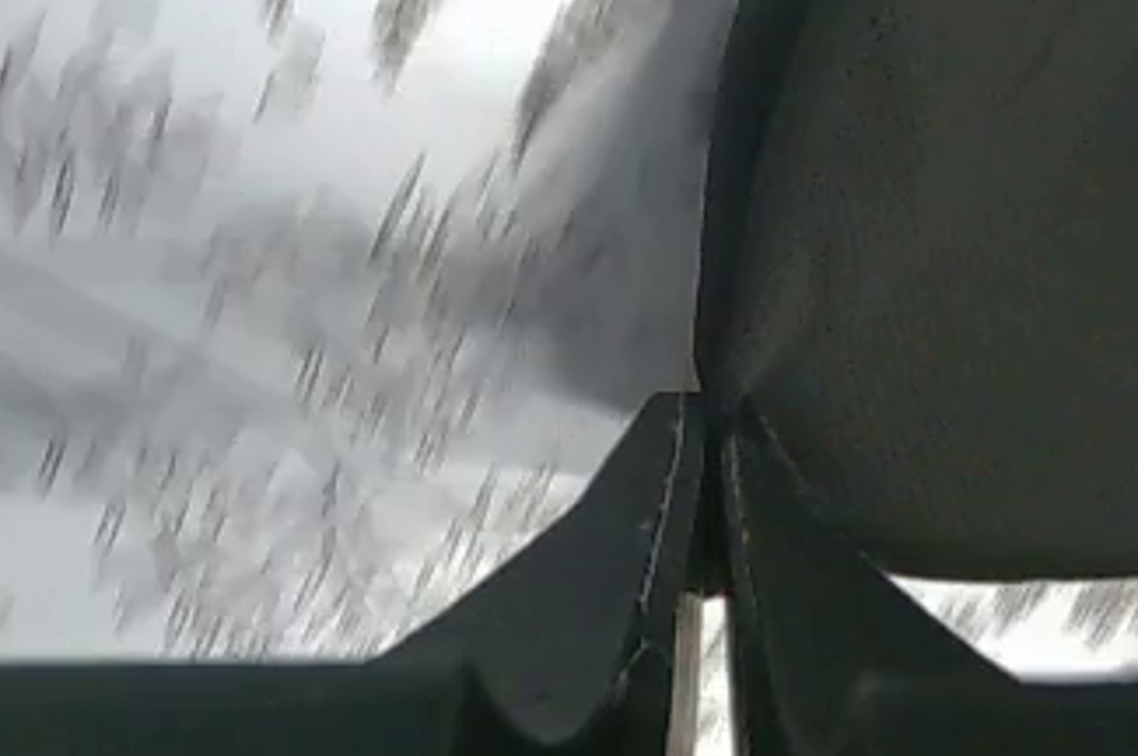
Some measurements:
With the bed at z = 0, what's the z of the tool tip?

Approx. 2.4 cm.

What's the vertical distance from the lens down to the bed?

Approx. 12.3 cm.

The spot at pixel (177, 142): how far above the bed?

Approx. 0.0 cm.

